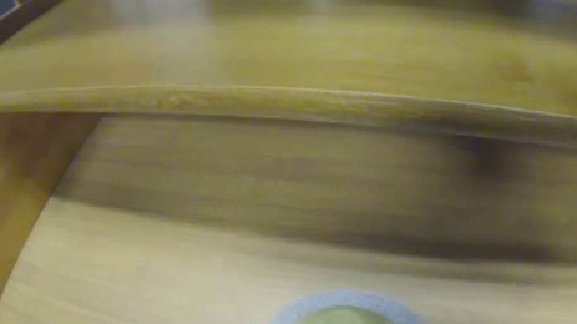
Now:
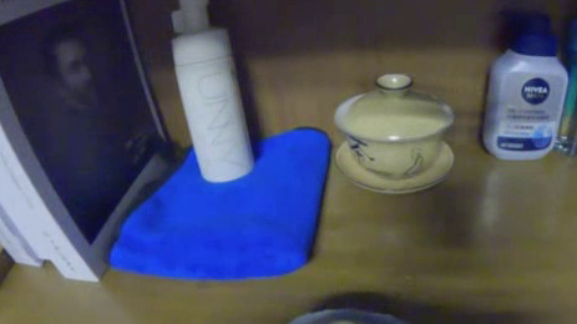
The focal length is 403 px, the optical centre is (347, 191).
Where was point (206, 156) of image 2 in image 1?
out of view
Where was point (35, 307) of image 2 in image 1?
out of view
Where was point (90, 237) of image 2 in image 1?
out of view
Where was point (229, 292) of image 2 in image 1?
out of view
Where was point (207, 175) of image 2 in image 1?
out of view
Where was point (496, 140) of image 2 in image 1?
out of view
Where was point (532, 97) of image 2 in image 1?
out of view
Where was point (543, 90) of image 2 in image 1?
out of view
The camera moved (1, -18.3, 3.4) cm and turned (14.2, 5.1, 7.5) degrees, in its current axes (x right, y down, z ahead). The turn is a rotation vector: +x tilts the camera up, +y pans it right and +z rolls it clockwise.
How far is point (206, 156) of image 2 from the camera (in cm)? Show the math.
Match in image 1: out of view, so can't triangulate
Estimated depth: about 28.9 cm
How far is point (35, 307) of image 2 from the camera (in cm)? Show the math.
Match in image 1: out of view, so can't triangulate
Estimated depth: about 20.7 cm
